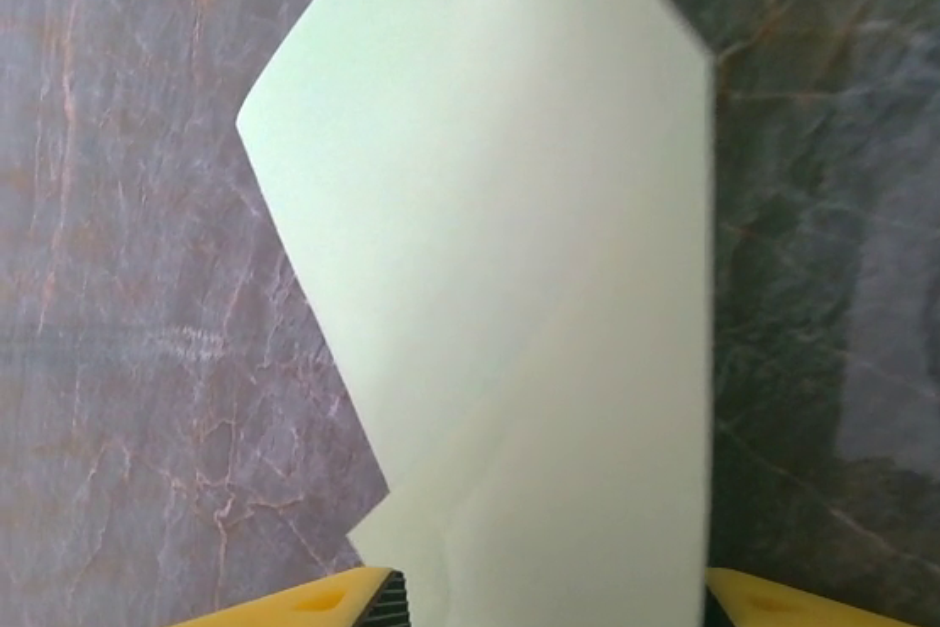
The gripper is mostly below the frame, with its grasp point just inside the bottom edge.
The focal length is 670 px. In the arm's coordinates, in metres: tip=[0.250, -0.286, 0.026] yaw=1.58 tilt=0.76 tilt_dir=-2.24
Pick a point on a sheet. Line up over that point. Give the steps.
Sheet: pixel (525, 283)
Where the gripper would land: (594, 573)
Error right in the picture ~ -0.013 m
Error up in the picture ~ 0.046 m
Picture right, in the arm's axes = (cos(yaw), sin(yaw)) = (cos(1.58), sin(1.58)) = (-0.009, 1.000)
Picture up, in the arm's axes = (-sin(yaw), cos(yaw)) = (-1.000, -0.009)
Move = error right * picture right + error up * picture up = -0.013 * (-0.009, 1.000) + 0.046 * (-1.000, -0.009) = (-0.046, -0.013) m
Goal = tip + move = (0.250, -0.286) + (-0.046, -0.013) = (0.204, -0.299) m
Length of the move = sqrt((-0.046)**2 + (-0.013)**2) = 0.048 m
Lined up before moving (within 0.02 m)? 0.048 >= 0.02, so no
